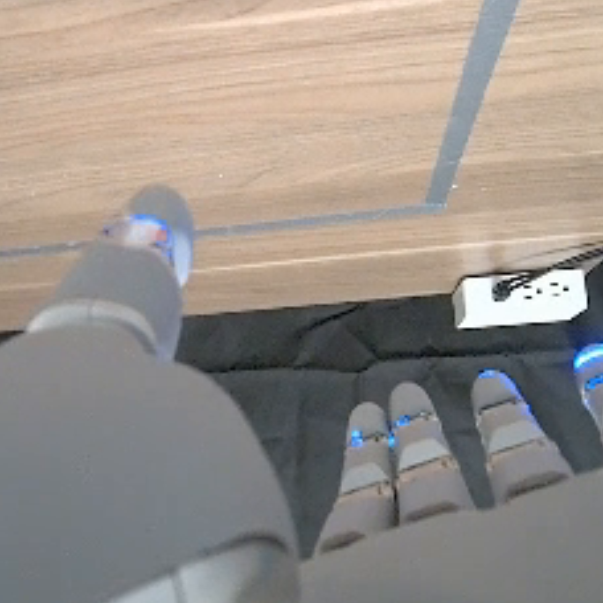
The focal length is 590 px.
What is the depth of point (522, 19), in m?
0.30
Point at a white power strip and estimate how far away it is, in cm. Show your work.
Pixel: (532, 292)
Edges: (453, 304), (585, 295)
Size in the image = sqrt((585 - 453)^2 + (304 - 295)^2) = 132 px
Real size: about 15.1 cm
Distance from the camera = focal length * real size / size in the image = 590 * 15.1 / 132 = 67.5 cm
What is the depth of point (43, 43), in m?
0.30
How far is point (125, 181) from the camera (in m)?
0.45
